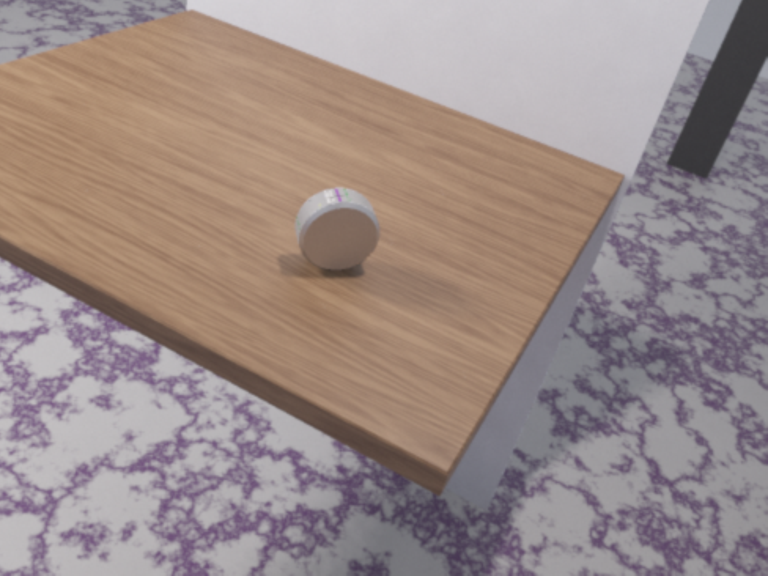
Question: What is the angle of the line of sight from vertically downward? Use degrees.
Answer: 55

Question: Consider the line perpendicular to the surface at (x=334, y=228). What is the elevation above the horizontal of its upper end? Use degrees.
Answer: 0

